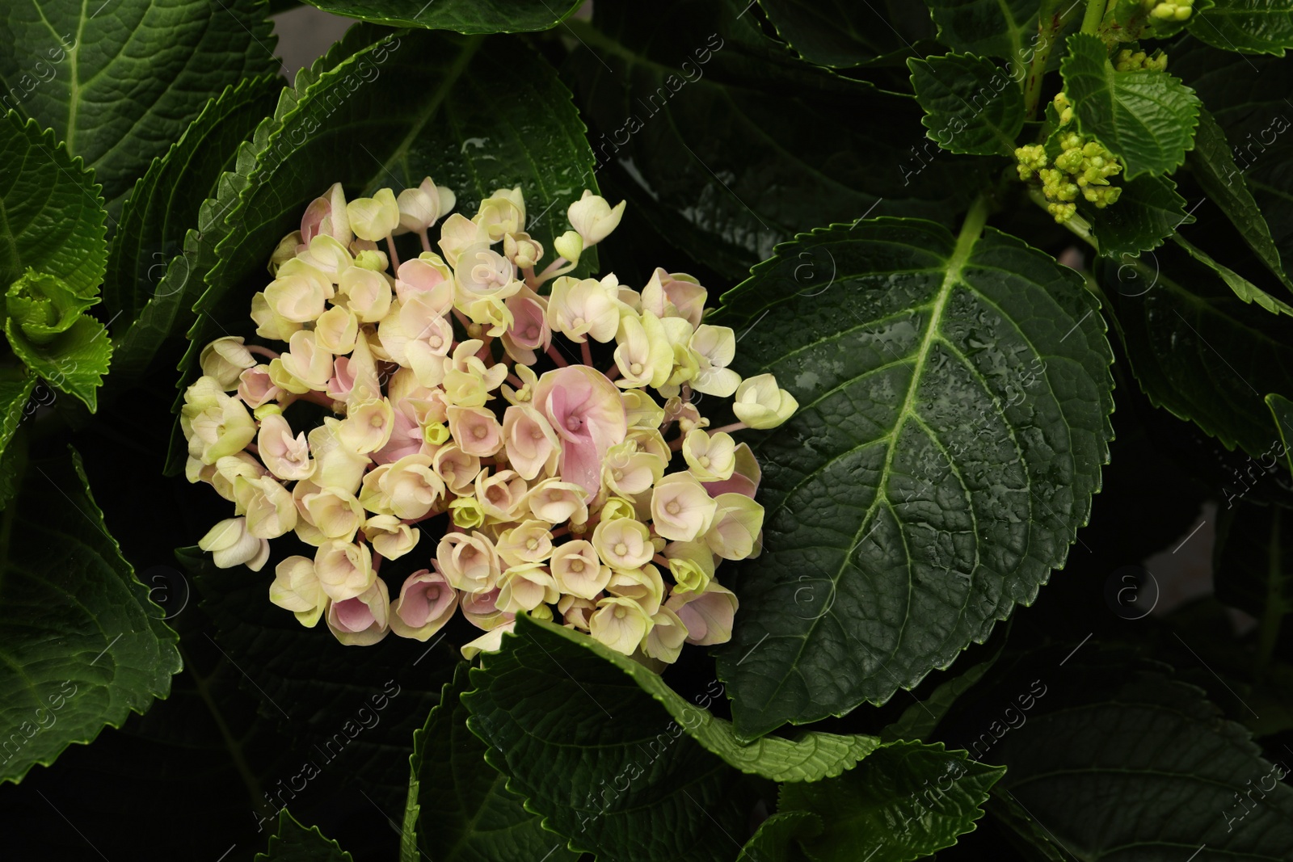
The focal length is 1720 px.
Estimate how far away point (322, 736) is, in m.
0.443
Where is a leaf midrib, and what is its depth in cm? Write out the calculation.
Pixel: (904, 415)
Opposite edges: (764, 706), (978, 206)
Span in pixels = sqrt((978 - 764)**2 + (706 - 206)**2) = 544 px
True span ~ 14.0 cm
Distance = focal length * true span / span in pixels = 1720 * 14.0 / 544 = 44.3 cm
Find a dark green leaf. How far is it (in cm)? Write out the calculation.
Pixel: (907, 455)
Opposite edges: (814, 719), (980, 222)
Span in pixels = sqrt((980 - 814)**2 + (719 - 222)**2) = 524 px
True span ~ 12.7 cm
Distance = focal length * true span / span in pixels = 1720 * 12.7 / 524 = 41.7 cm
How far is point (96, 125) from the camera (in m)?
0.444
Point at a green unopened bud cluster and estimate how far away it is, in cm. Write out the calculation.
Pixel: (1071, 170)
Opposite edges: (1033, 144), (1112, 202)
Span in pixels = sqrt((1112 - 1033)**2 + (202 - 144)**2) = 98 px
True span ~ 2.4 cm
Distance = focal length * true span / span in pixels = 1720 * 2.4 / 98 = 42.1 cm
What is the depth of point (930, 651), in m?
0.406
